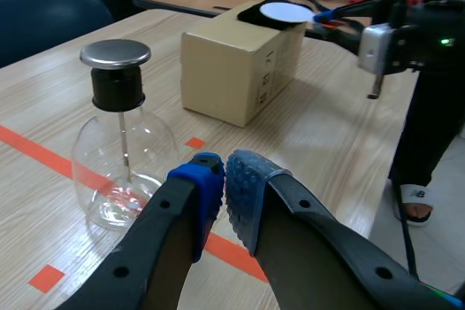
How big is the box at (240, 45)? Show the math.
Actual span ≈ 17.2 cm
Edge pixels: (216, 119), (255, 2)
Span in pixels = √((255 - 216)² + (119 - 2)²) = 123 px
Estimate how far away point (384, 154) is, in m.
0.401
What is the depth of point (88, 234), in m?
0.310
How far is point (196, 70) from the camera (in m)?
0.436
